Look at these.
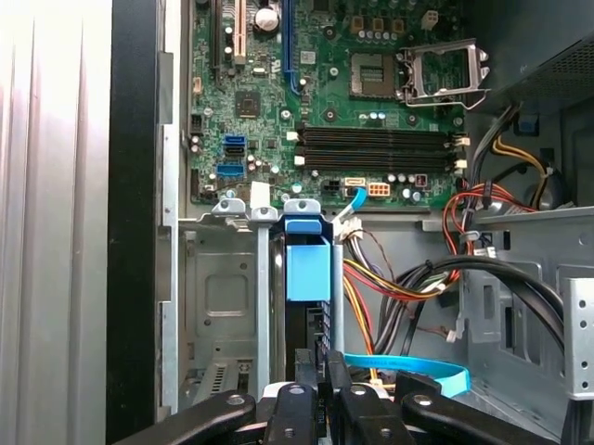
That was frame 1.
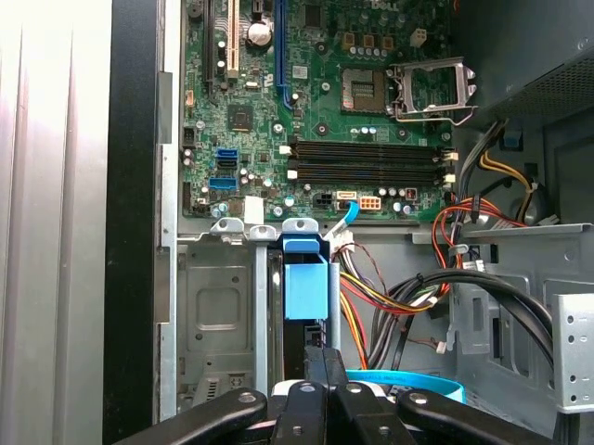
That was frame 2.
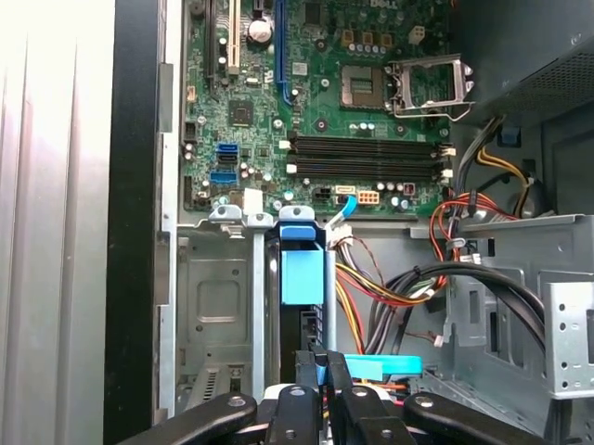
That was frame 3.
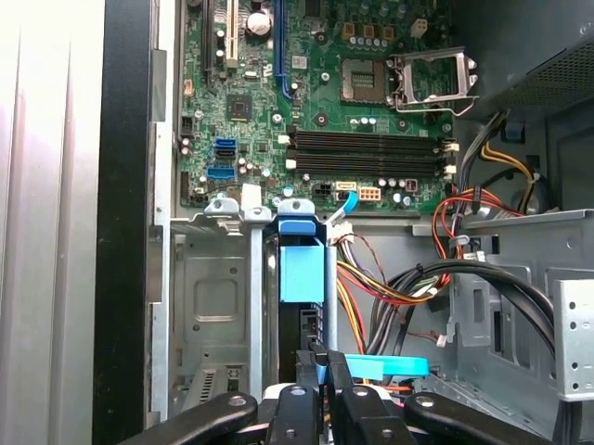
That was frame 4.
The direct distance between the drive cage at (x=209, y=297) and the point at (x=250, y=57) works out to 21 centimetres.
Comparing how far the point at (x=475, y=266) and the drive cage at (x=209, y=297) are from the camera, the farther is the drive cage at (x=209, y=297).
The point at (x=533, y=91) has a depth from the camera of 29 centimetres.
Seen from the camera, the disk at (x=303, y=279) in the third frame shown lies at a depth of 18 centimetres.
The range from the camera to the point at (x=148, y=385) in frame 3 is 15 centimetres.
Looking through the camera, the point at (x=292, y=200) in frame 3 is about 32 centimetres away.
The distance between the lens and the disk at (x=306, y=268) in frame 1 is 17 centimetres.
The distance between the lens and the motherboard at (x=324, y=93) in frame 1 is 32 centimetres.
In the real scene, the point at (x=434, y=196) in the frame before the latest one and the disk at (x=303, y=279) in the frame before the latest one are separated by 21 centimetres, point to point.
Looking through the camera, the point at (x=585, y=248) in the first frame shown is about 21 centimetres away.
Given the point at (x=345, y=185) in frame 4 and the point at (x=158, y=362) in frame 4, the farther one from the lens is the point at (x=345, y=185) in frame 4.
